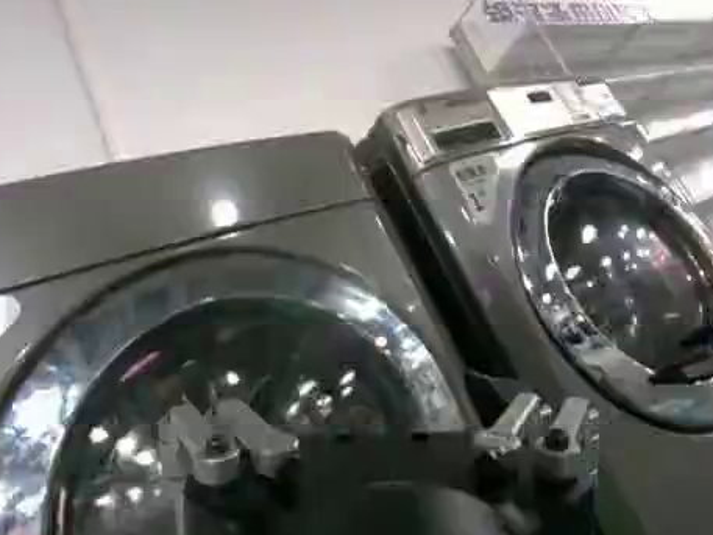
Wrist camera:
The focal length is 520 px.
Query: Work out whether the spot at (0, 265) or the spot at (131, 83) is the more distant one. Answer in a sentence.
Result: Between the spot at (0, 265) and the spot at (131, 83), the more distant from the lens is the spot at (131, 83).
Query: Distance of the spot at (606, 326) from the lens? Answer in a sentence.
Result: In camera coordinates, the spot at (606, 326) has a depth of 928 mm.
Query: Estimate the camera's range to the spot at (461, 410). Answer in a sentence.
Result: The spot at (461, 410) has a depth from the camera of 679 mm.
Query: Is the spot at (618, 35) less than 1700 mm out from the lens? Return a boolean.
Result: False
